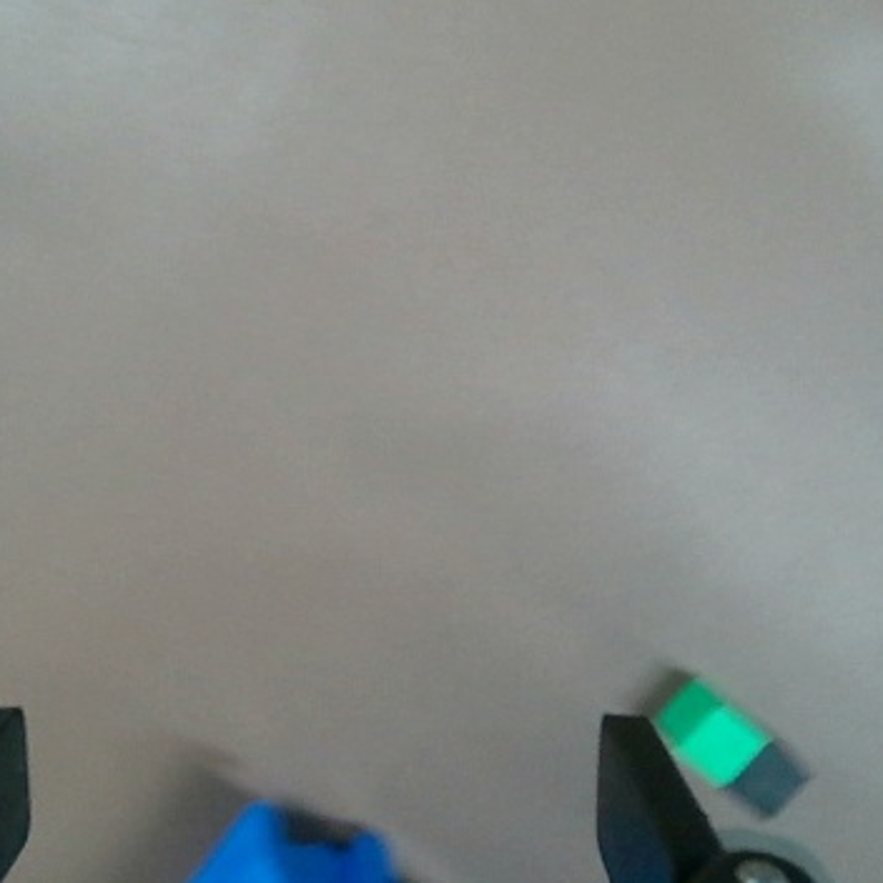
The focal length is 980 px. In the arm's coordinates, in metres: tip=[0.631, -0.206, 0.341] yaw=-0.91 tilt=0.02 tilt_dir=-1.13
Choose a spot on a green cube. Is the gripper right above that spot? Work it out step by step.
Green cube: at (713, 738)
Where the gripper would land: (342, 465)
Offset right in the image ~ 0.196 m
Offset up in the image ~ -0.151 m
Image right, in the arm's axes = (cos(yaw), sin(yaw)) = (cos(-0.91), sin(-0.91)) = (0.614, -0.790)
Image up, in the arm's axes = (-sin(yaw), cos(yaw)) = (0.790, 0.614)
Move = offset right * image right + offset up * image up = 0.196 * (0.614, -0.790) + (-0.151) * (0.790, 0.614) = (0.001, -0.248) m
Goal = tip + move = (0.631, -0.206) + (0.001, -0.248) = (0.632, -0.454) m
Distance to move = sqrt(0.001**2 + (-0.248)**2) = 0.248 m
Lined up (within 0.02 m)? 0.248 >= 0.02, so no
